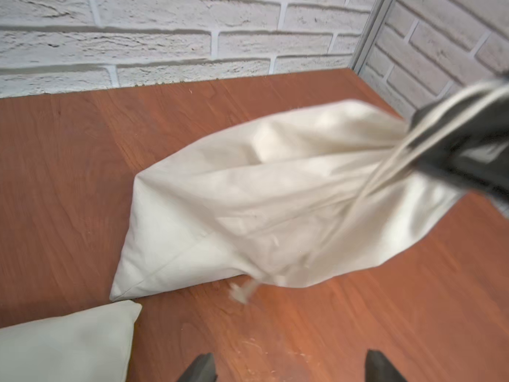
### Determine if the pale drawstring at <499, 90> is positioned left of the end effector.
no

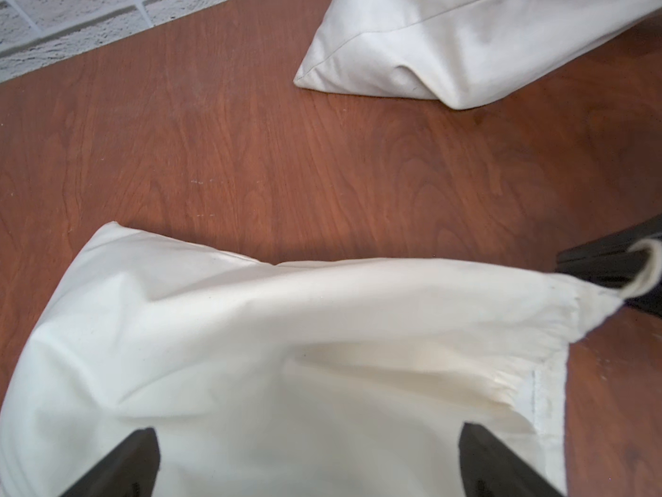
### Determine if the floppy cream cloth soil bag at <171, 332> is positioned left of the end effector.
yes

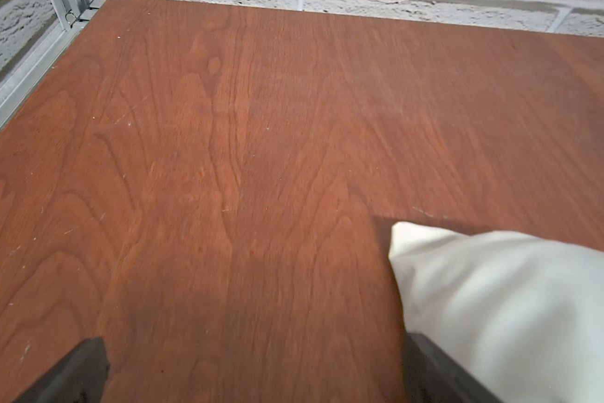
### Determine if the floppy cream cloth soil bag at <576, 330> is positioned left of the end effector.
no

